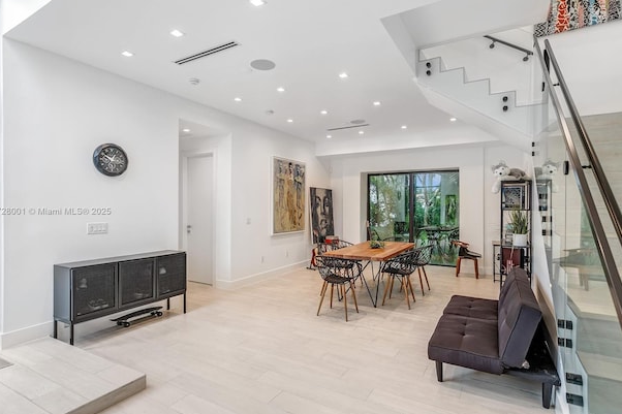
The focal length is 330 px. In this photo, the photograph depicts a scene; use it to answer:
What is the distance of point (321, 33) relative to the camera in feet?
10.2

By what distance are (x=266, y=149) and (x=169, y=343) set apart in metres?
4.24

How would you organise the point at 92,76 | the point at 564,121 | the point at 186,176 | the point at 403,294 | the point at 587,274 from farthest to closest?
1. the point at 186,176
2. the point at 403,294
3. the point at 92,76
4. the point at 564,121
5. the point at 587,274

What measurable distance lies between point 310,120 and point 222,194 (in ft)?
7.02

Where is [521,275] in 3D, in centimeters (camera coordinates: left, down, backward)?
(-218, 71, -343)

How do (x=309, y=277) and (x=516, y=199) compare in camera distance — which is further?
(x=309, y=277)

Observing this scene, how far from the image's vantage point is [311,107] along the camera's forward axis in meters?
5.47

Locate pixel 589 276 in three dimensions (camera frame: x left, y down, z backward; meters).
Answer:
(-1.43, 0.35, -1.70)

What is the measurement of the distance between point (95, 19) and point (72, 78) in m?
1.15

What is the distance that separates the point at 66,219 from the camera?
3651 millimetres

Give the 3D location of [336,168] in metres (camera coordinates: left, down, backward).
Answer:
(-0.70, -1.06, -9.20)

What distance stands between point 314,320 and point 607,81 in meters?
4.86

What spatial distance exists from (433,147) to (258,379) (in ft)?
20.1

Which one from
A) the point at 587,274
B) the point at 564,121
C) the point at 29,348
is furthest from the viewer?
the point at 29,348

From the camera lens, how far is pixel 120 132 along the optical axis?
4170mm

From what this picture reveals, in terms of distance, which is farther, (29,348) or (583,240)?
(29,348)

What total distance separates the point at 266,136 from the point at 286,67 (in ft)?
9.68

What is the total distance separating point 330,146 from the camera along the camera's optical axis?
8338 millimetres

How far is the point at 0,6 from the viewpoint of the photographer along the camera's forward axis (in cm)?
324

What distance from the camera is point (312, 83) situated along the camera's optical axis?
4.40 metres

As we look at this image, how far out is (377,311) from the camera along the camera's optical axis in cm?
460

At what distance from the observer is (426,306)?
4862 millimetres

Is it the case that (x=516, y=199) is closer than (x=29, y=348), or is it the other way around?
(x=29, y=348)
